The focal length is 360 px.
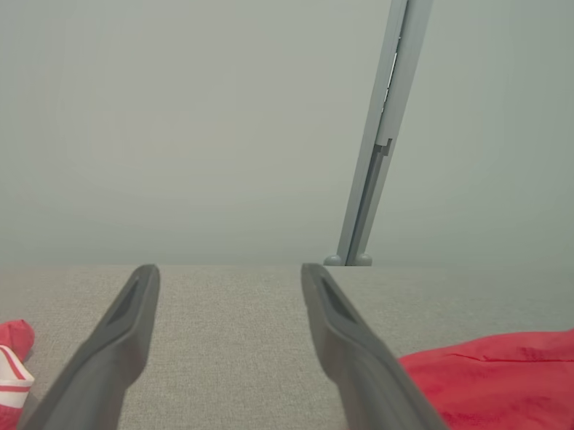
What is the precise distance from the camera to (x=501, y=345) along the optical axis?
26.9 centimetres

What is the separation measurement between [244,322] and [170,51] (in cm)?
48.0

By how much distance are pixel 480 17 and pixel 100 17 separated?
65.9 cm

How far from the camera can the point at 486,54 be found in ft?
2.43

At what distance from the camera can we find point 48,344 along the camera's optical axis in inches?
11.30

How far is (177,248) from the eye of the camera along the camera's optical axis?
727 mm

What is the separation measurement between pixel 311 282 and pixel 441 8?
29.62 inches

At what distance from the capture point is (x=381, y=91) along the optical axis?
727 millimetres

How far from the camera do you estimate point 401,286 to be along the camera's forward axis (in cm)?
48.2

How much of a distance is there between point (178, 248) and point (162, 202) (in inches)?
4.16

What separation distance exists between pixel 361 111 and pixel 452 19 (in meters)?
0.21

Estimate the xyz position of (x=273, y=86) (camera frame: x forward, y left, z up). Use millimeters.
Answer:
(667, 27, 231)

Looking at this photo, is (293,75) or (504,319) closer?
(504,319)

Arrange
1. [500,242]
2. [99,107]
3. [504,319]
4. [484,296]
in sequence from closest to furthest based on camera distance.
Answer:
1. [504,319]
2. [484,296]
3. [99,107]
4. [500,242]

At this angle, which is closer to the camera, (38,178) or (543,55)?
(38,178)

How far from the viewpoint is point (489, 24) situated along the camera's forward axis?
721 mm

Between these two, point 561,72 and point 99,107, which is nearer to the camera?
point 99,107

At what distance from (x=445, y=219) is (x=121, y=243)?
2.358 ft

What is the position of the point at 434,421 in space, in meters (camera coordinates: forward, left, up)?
(0.062, -0.026, -0.036)

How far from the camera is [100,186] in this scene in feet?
2.10

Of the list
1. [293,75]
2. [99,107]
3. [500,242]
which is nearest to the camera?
[99,107]

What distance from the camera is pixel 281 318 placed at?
0.37 meters

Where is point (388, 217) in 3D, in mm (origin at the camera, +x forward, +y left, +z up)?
(840, -222, -8)
